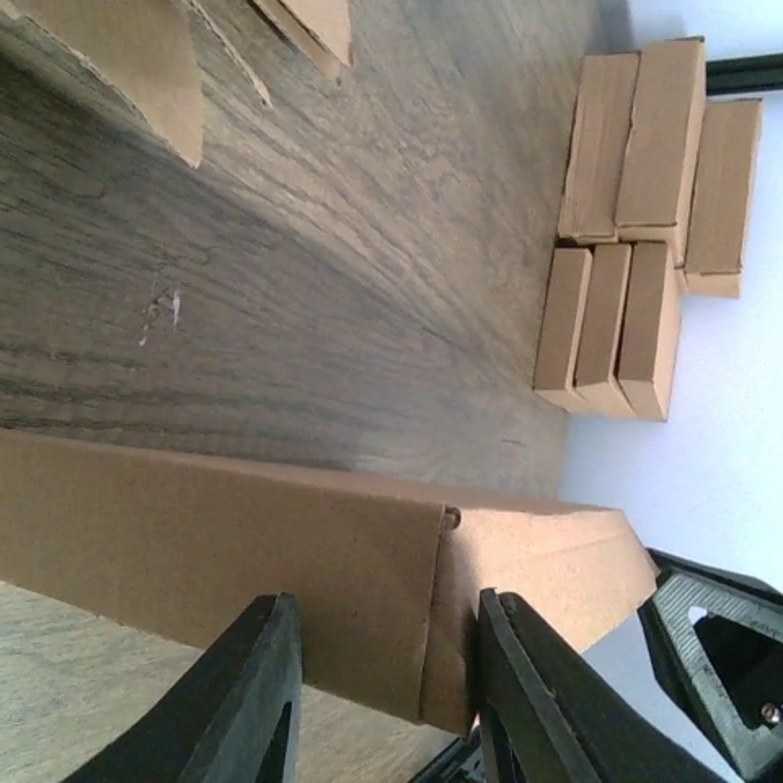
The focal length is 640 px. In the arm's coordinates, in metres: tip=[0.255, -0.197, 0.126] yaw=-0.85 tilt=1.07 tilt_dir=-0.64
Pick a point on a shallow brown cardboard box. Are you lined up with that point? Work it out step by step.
Shallow brown cardboard box: at (160, 542)
Going straight down, the gripper lands at: (383, 628)
Offset right in the image ≈ -0.001 m
Offset up in the image ≈ 0.003 m
Image right, in the arm's axes = (cos(yaw), sin(yaw)) = (cos(-0.85), sin(-0.85)) = (0.660, -0.751)
Image up, in the arm's axes = (-sin(yaw), cos(yaw)) = (0.751, 0.660)
Move = offset right * image right + offset up * image up = -0.001 * (0.660, -0.751) + 0.003 * (0.751, 0.660) = (0.002, 0.003) m
New position = tip + move = (0.255, -0.197) + (0.002, 0.003) = (0.257, -0.194) m
Length of the move = sqrt(0.002^2 + 0.003^2) = 0.004 m
Lined up (within 0.02 m)? 0.004 < 0.02, so yes
